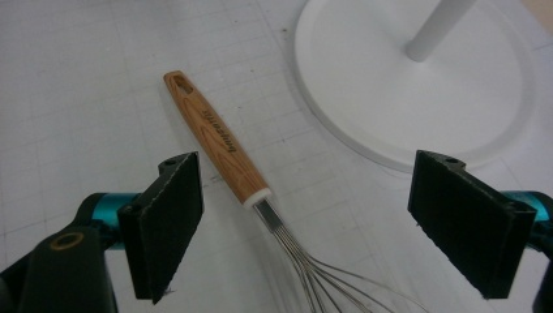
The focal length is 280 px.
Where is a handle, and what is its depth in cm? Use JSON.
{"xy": [219, 144], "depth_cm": 18.4}
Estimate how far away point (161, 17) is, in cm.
24.7
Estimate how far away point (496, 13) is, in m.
0.263
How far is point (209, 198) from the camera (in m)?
0.193
